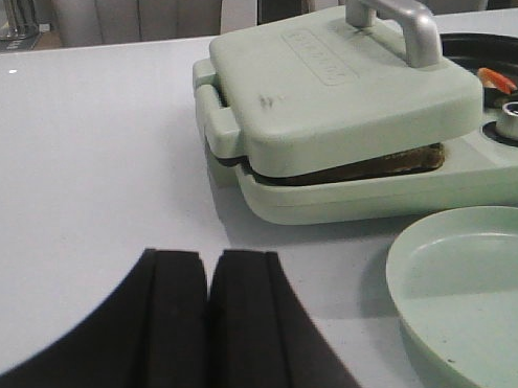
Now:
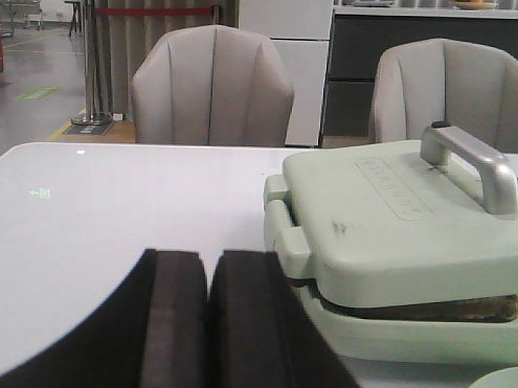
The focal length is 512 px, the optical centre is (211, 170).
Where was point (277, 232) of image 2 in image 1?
[207, 116]
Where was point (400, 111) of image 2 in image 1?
out of view
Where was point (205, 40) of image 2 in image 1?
out of view
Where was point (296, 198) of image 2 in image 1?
[224, 79]
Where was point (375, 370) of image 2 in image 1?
[309, 234]
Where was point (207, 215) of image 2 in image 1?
[141, 113]
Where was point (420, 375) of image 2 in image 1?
[355, 233]
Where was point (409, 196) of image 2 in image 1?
[335, 61]
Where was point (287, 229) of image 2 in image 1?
[216, 111]
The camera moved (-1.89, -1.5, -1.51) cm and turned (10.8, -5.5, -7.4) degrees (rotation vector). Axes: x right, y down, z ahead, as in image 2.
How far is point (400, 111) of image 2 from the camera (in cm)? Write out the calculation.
In image 1: out of view, so can't triangulate
Depth ~ 133.7 cm
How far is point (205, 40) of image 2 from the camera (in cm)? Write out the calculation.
In image 1: out of view, so can't triangulate
Depth ~ 163.6 cm
